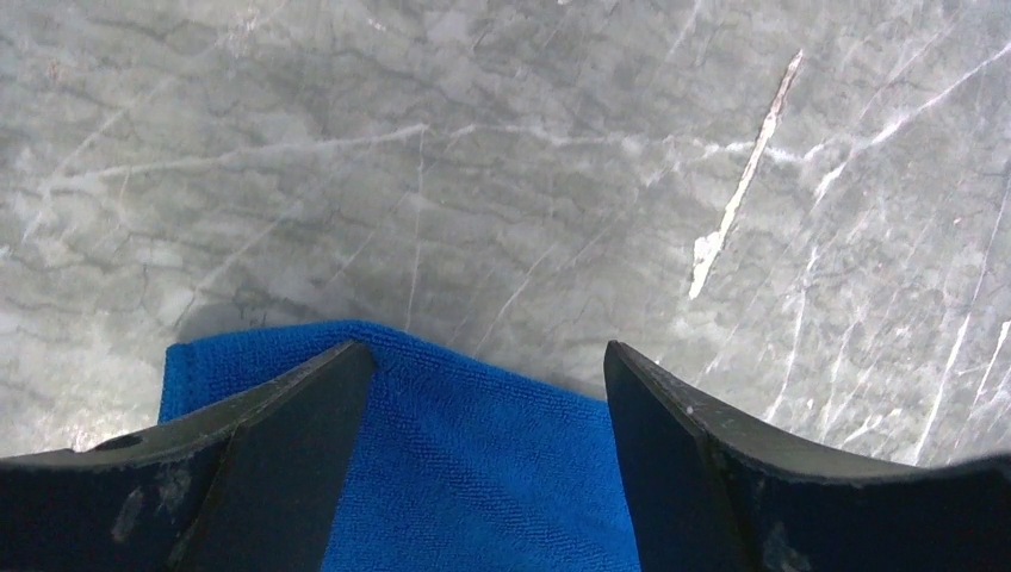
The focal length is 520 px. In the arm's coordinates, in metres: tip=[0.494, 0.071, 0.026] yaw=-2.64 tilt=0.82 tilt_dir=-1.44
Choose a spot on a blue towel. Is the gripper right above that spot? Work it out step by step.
Blue towel: pixel (482, 485)
Spot straight below the gripper: (464, 335)
Offset right in the image: about 0.004 m
Offset up in the image: about -0.050 m
Image right, in the arm's axes = (cos(yaw), sin(yaw)) = (cos(-2.64), sin(-2.64)) = (-0.877, -0.481)
Image up, in the arm's axes = (-sin(yaw), cos(yaw)) = (0.481, -0.877)
Move = offset right * image right + offset up * image up = 0.004 * (-0.877, -0.481) + (-0.050) * (0.481, -0.877) = (-0.028, 0.042) m
New position = tip + move = (0.494, 0.071) + (-0.028, 0.042) = (0.466, 0.113) m
Distance to move = sqrt((-0.028)^2 + 0.042^2) = 0.050 m
Lined up (within 0.02 m)? 0.050 >= 0.02, so no
